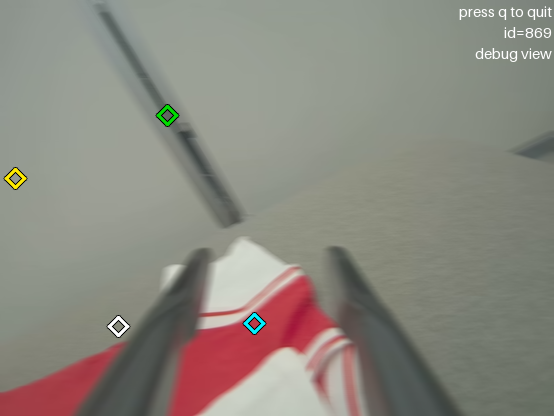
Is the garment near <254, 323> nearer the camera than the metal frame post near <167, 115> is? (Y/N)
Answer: Y
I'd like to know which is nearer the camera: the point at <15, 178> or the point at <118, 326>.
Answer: I'd say the point at <118, 326>.
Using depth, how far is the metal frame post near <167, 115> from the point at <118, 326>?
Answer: 46.4 cm or so.
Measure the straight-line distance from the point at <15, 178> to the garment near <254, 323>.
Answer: It comes to 67.8 cm.
